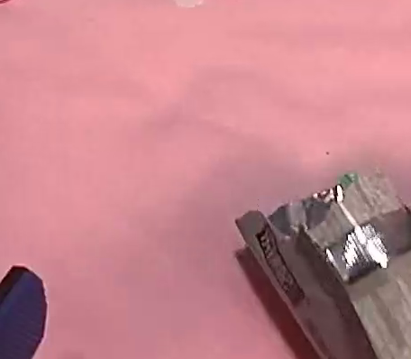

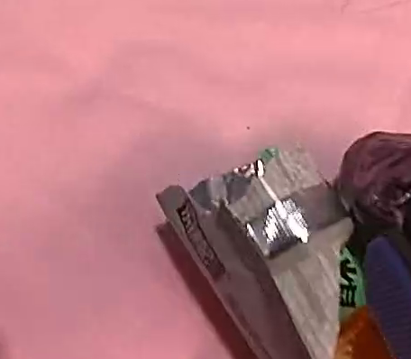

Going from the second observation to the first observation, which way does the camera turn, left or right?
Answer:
Left
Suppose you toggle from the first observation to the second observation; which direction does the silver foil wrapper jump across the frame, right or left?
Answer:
Left
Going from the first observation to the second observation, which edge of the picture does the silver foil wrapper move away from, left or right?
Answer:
Right
